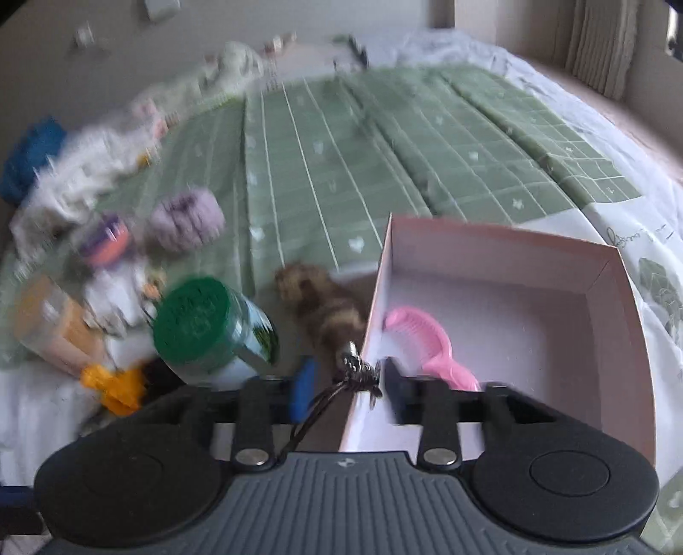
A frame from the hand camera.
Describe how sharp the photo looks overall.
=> The photo is rather soft, with noticeable blur on the gripper and on the items at the left.
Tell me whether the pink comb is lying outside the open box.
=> No, the pink comb is inside the open box.
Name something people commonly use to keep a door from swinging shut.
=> A doorstop
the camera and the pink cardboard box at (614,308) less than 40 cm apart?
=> Yep
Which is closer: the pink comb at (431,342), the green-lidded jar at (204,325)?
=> green-lidded jar
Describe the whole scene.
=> A dark gripper reaches over a bed-like surface covered with green and white patterned fabric. An open pale box holding a pink comb sits on the right, next to a brown furry item. On the left are a green-lidded jar, a fluffy purple item and assorted other small things.
